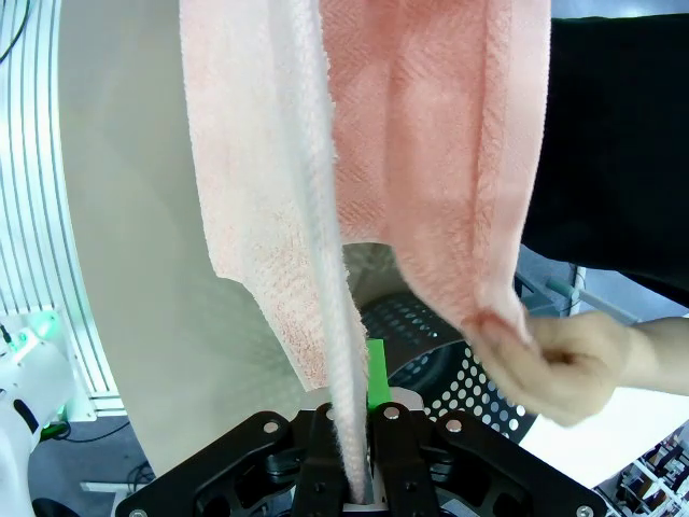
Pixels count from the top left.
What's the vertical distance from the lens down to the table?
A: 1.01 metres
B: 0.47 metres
B
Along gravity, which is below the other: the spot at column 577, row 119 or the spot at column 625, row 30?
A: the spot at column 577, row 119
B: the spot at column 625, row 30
A
